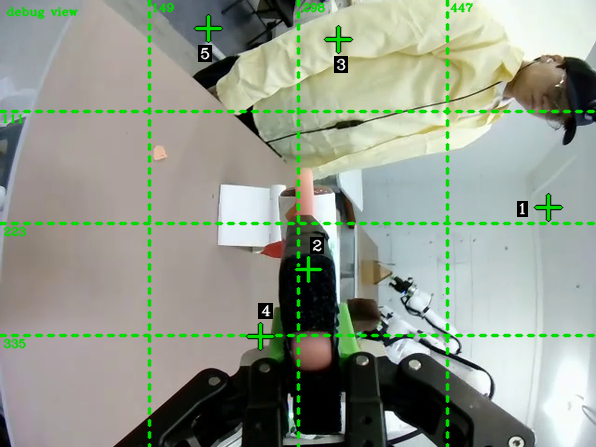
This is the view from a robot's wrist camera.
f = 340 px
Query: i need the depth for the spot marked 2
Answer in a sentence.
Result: The z-distance from the camera to the spot marked 2 is 0.4 ft.
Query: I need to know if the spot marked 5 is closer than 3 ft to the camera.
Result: No.
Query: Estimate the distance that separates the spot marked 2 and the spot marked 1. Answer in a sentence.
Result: The actual distance between the spot marked 2 and the spot marked 1 is close to 12.9 ft.
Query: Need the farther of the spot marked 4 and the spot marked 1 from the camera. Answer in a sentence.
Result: Between the spot marked 1 and the spot marked 4, the one that lies farther from the camera is the spot marked 1.
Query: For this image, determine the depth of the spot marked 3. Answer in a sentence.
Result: The distance from the camera to the spot marked 3 is 2.0 ft.
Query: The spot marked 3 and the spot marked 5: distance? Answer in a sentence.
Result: The real-world distance between the spot marked 3 and the spot marked 5 is approximately 6.1 ft.
